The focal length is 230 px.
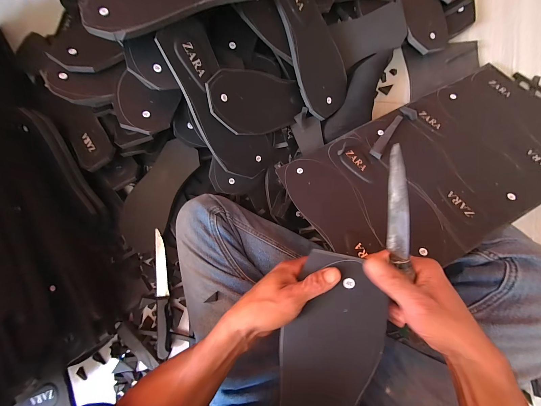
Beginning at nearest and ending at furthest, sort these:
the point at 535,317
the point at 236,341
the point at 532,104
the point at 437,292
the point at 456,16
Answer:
the point at 437,292 < the point at 236,341 < the point at 535,317 < the point at 532,104 < the point at 456,16

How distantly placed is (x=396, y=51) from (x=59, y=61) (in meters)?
0.642

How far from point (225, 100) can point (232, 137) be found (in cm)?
5.9

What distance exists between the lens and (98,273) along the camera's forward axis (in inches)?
18.87

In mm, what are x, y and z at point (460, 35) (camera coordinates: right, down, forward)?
(415, -367, 507)

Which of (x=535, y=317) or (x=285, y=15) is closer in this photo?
(x=535, y=317)

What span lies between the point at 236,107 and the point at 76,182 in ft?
1.191

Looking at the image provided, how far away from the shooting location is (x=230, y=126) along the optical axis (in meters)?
0.388

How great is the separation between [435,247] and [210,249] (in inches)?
13.27

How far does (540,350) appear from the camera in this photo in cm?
28.2

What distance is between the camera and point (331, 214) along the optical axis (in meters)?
0.380

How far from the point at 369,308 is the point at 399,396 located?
0.192 metres

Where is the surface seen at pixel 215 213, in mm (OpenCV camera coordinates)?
(-91, 18, 387)

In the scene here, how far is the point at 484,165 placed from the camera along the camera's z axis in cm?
38.4

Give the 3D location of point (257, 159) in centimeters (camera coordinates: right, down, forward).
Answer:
(-2.5, -8.2, 43.3)

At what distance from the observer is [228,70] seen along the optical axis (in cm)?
36.4

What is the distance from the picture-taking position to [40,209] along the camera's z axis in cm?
46.0

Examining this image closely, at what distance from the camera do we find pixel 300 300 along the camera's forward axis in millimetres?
238

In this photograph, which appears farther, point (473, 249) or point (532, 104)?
point (532, 104)

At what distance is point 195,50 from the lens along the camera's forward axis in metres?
0.340

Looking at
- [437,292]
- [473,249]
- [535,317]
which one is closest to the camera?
[437,292]

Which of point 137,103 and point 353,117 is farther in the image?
point 353,117

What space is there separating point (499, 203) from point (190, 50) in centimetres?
51.7
